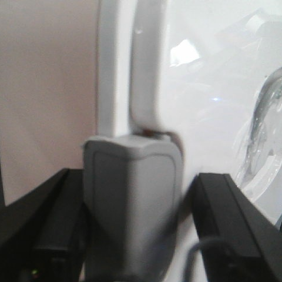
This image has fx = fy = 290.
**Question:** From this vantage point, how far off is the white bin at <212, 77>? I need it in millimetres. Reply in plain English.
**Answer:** The camera is 116 millimetres from the white bin at <212, 77>.

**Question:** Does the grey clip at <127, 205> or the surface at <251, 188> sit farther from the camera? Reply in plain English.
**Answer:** That would be the surface at <251, 188>.

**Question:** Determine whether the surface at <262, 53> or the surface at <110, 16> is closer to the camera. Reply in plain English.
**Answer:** The surface at <110, 16>.

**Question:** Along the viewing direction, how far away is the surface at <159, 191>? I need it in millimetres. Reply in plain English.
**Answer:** 96 millimetres or so.

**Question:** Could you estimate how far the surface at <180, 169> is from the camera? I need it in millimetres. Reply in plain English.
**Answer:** About 103 millimetres.

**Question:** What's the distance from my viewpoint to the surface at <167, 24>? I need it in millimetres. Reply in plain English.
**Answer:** The depth is 85 millimetres.

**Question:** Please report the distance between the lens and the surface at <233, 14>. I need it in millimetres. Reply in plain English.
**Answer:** I'd say 116 millimetres.

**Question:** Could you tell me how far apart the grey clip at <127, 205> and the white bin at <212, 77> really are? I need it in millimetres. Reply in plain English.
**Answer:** ~62 millimetres

